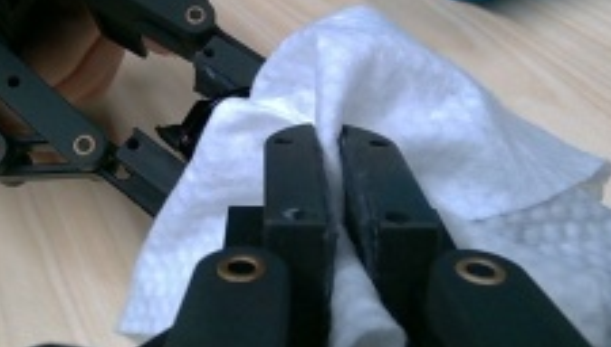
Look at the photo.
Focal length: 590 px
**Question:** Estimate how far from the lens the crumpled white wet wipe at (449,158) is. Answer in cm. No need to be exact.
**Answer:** About 12 cm.

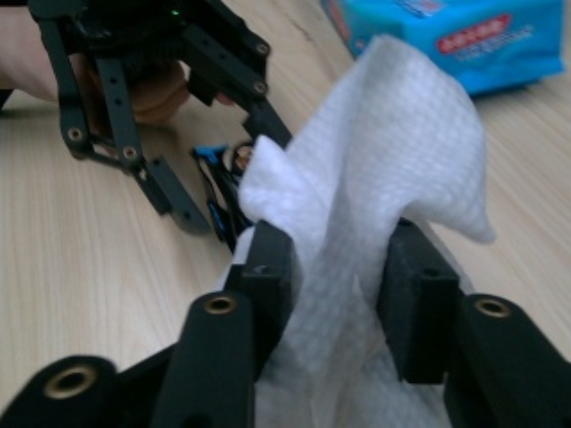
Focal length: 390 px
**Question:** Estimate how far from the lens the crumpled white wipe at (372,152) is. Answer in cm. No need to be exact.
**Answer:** About 9 cm.

